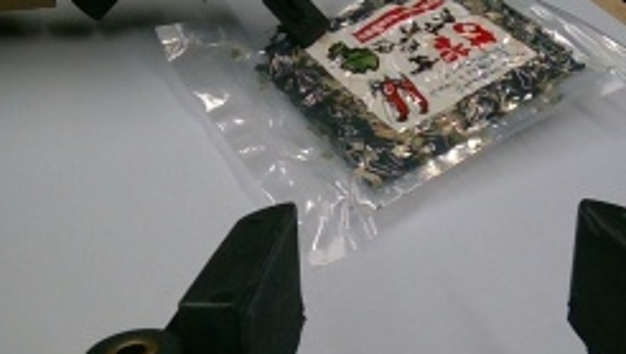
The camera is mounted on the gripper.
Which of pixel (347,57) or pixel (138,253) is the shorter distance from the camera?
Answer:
pixel (138,253)
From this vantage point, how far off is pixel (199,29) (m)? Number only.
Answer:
0.407
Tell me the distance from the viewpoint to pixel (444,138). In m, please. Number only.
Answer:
0.316
